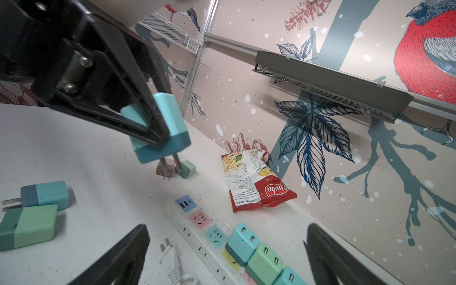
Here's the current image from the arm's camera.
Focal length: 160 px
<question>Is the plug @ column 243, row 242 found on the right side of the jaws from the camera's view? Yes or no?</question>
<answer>Yes</answer>
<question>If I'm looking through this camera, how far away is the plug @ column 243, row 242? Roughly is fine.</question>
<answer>~250mm</answer>
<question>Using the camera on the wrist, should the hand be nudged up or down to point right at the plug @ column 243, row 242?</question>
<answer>Down</answer>
